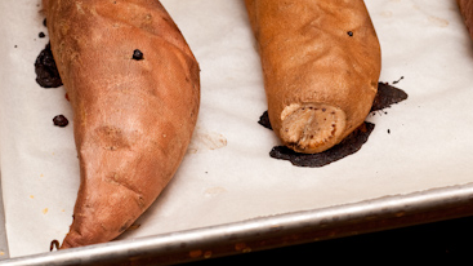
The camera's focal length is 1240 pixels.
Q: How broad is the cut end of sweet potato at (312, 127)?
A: 3.6 cm.
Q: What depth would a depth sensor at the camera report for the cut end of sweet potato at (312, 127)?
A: 69.3 cm.
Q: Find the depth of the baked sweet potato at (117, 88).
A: 67.0 cm.
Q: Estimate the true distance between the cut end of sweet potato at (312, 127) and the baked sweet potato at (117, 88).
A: 11.0 cm.
